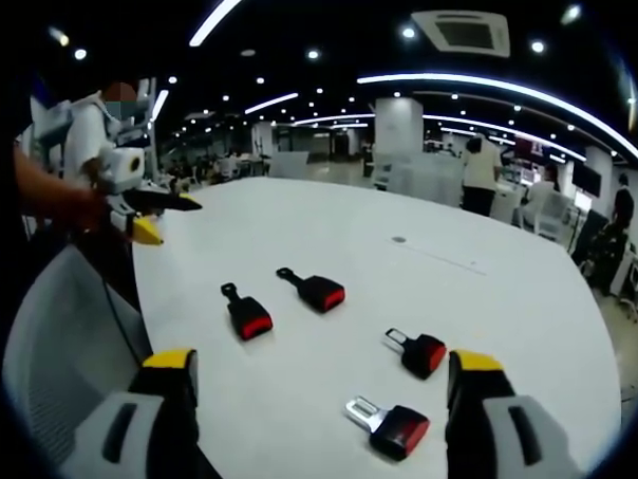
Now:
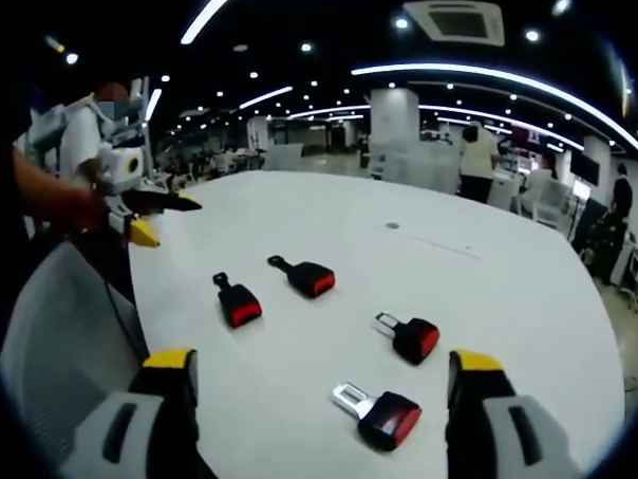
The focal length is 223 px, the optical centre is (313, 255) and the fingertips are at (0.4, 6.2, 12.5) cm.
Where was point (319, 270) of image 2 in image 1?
[329, 284]
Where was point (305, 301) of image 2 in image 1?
[316, 315]
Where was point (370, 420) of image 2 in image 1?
[382, 433]
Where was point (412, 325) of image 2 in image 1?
[420, 341]
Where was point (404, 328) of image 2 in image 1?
[412, 344]
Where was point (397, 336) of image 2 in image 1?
[406, 352]
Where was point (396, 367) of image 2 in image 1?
[405, 382]
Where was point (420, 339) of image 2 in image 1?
[428, 355]
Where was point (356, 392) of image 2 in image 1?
[368, 406]
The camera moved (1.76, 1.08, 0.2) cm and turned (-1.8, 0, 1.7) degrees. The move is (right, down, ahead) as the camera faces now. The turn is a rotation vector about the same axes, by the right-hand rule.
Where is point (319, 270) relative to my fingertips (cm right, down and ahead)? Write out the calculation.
Match in image 1: (329, 284)
Lens distortion: small
With the camera's turn undone = (329, 284) rotated by (1.8, 0, -1.7) degrees = (330, 276)
Disparity in x = 330 - 319 = 11 px
Pixels from centre = 330 - 313 = 17 px
Depth = (focal length * move right - pixels from centre * move ahead) / disparity = (223 * 1.76 - 17 * 0.2) / 11 = (392.48 - 3.4) / 11 = 389.08 / 11 = 35.4 cm
Right of the camera = (x - centre x) * depth / focal length = (319 - 313) * 35.4 / 223 = 1.0 cm
Down from the camera = (y - centre y) * depth / focal length = (270 - 255) * 35.4 / 223 = 2.4 cm
Offset = (right, down, depth) - fingertips = (1.0, 2.4, 35.4) - (0.4, 6.2, 12.5) = (0.6, -3.8, 22.9) cm
Is that point where the fingertips would close? no
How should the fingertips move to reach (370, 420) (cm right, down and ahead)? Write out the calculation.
Match in image 1: (382, 433)
Lens distortion: too large to triangulate
Depth by eye: about 14.9 cm
Right of the camera: about 5.0 cm
Down from the camera: about 14.3 cm
Offset = (right, down, depth) - fingertips = (5.0, 14.3, 14.9) - (0.4, 6.2, 12.5) = (4.6, 8.1, 2.4) cm
Is that point where the fingertips would close? no
